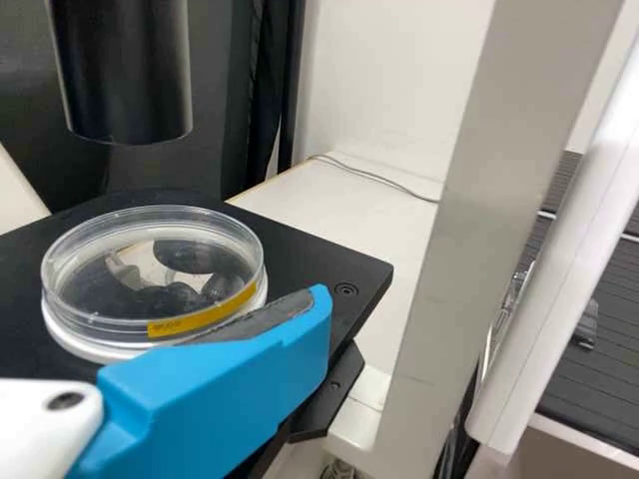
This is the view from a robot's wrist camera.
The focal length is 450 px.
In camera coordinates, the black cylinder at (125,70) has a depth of 5.8 inches.
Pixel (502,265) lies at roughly 4.6 inches from the camera.
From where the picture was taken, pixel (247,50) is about 36.8 inches away.
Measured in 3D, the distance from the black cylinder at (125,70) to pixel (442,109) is 31.7 inches.
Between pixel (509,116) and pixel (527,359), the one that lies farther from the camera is pixel (527,359).
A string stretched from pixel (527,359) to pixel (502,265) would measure 3.0 inches.
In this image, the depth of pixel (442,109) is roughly 34.2 inches.
